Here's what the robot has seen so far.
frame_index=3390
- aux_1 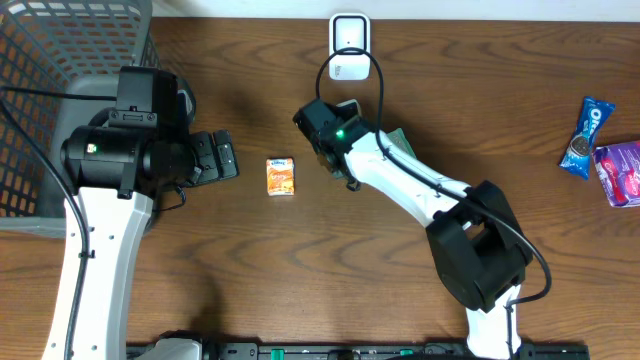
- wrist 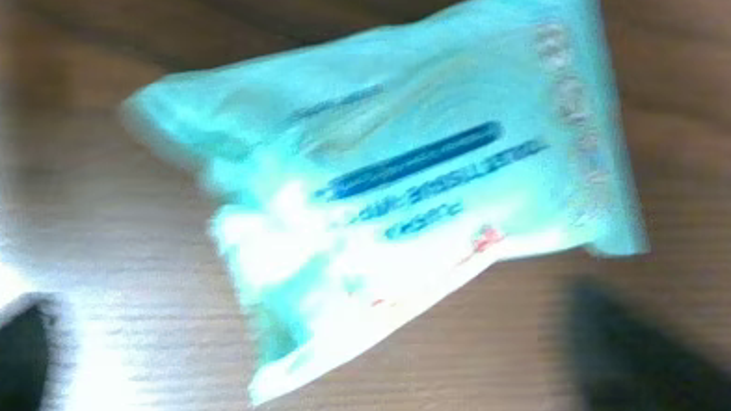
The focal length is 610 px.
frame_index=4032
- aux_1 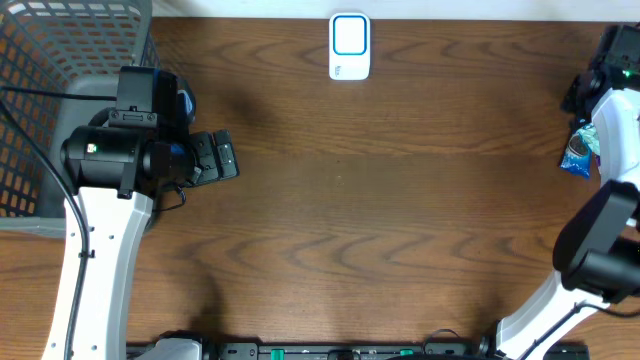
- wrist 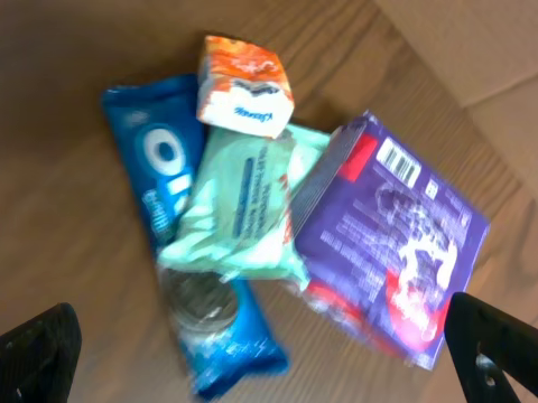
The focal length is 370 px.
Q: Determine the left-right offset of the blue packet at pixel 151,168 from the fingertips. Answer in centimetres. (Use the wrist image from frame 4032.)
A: 6.2 to the left
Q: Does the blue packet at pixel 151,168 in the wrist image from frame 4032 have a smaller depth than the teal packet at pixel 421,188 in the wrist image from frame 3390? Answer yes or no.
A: no
